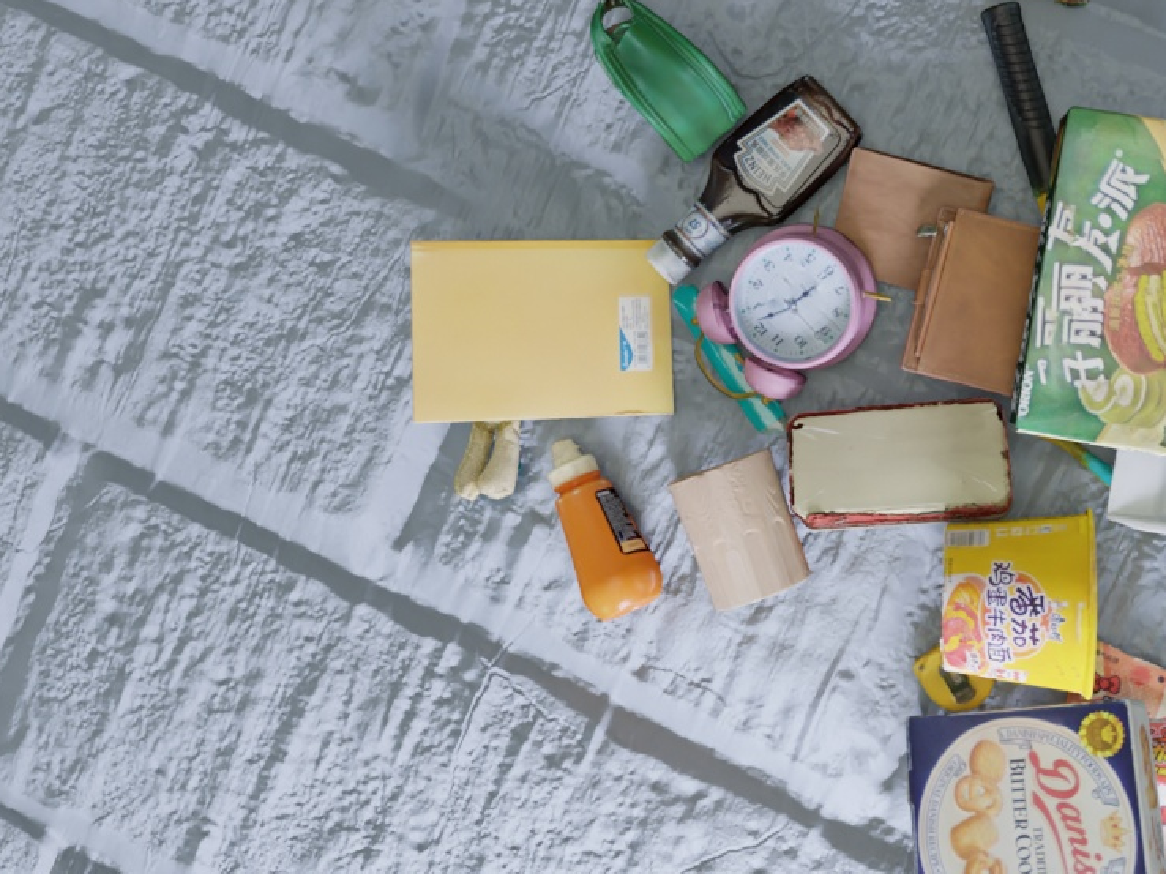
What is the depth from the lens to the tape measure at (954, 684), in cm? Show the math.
Edges: (914, 662), (983, 703)
True size across the line of sight ≈ 6.3 cm
Size in pixels = √((983 - 914)² + (703 - 662)²) = 80 px
Focal length ≈ 1450 px
Depth = focal length · true size / size in pixels = 1450 · 6.3 / 80 = 114.2 cm
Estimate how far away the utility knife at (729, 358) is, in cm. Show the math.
Edges: (673, 290), (777, 433)
True size across the line of sight ≈ 14.4 cm
Size in pixels = √((777 - 673)² + (433 - 290)²) = 177 px
Depth = focal length · true size / size in pixels = 1450 · 14.4 / 177 = 118.0 cm
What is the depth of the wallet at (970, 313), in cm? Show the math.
Edges: (991, 214), (956, 383)
True size across the line of sight ≈ 13.1 cm
Size in pixels = √((991 - 956)² + (383 - 214)²) = 173 px
Depth = focal length · true size / size in pixels = 1450 · 13.1 / 173 = 109.8 cm
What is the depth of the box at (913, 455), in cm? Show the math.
Edges: (788, 472), (1009, 457)
True size across the line of sight ≈ 17.0 cm
Size in pixels = √((1009 - 788)² + (472 - 457)²) = 222 px
Depth = focal length · true size / size in pixels = 1450 · 17.0 / 222 = 111.0 cm
